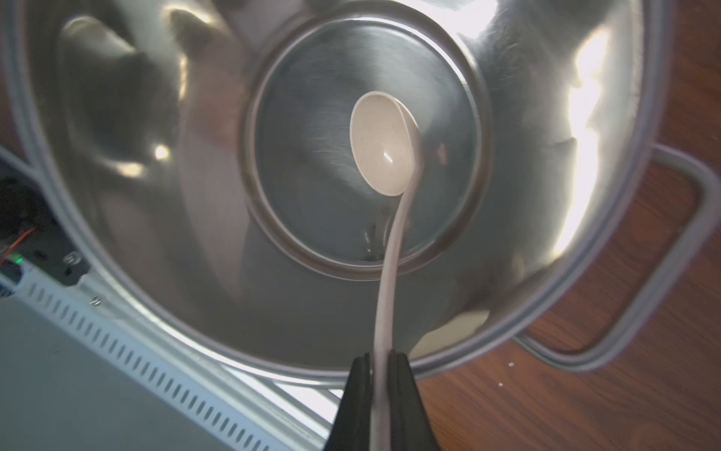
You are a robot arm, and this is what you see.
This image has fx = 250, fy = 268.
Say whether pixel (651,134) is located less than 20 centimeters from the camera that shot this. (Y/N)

Y

